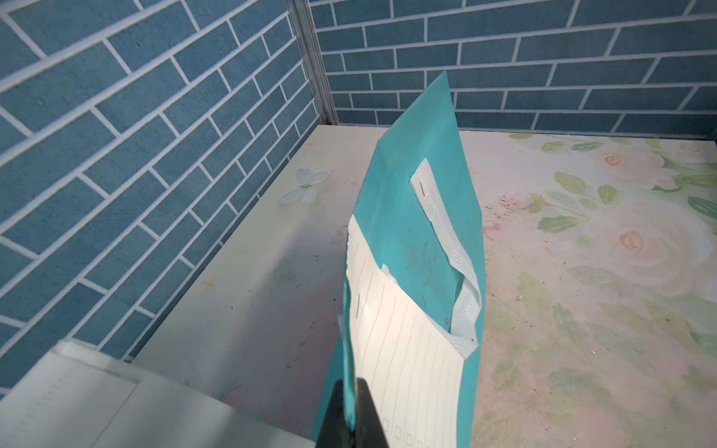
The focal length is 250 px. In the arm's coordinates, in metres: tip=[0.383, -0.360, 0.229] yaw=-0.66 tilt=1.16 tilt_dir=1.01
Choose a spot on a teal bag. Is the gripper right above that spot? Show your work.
Teal bag: pixel (411, 217)
Spot straight below the gripper: (350, 382)
Error right in the image ≈ 0.036 m
Error up in the image ≈ 0.099 m
Image right, in the arm's axes = (cos(yaw), sin(yaw)) = (cos(-0.66), sin(-0.66)) = (0.790, -0.613)
Image up, in the arm's axes = (-sin(yaw), cos(yaw)) = (0.613, 0.790)
Move = error right × image right + error up × image up = 0.036 × (0.790, -0.613) + 0.099 × (0.613, 0.790) = (0.089, 0.056) m
New position = tip + move = (0.383, -0.360) + (0.089, 0.056) = (0.472, -0.304) m
Length of the move = √(0.089² + 0.056²) = 0.105 m
Lined up (within 0.02 m)? 0.105 ≥ 0.02, so no
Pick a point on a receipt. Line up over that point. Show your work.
Receipt: pixel (403, 348)
Spot straight below the gripper: (350, 382)
Error right in the image ≈ 0.020 m
Error up in the image ≈ 0.020 m
Image right, in the arm's axes = (cos(yaw), sin(yaw)) = (cos(-0.66), sin(-0.66)) = (0.790, -0.613)
Image up, in the arm's axes = (-sin(yaw), cos(yaw)) = (0.613, 0.790)
Move = error right × image right + error up × image up = 0.020 × (0.790, -0.613) + 0.020 × (0.613, 0.790) = (0.028, 0.004) m
New position = tip + move = (0.383, -0.360) + (0.028, 0.004) = (0.411, -0.356) m
Length of the move = √(0.028² + 0.004²) = 0.028 m
Already lined up (within 0.02 m)? 0.028 ≥ 0.02, so no
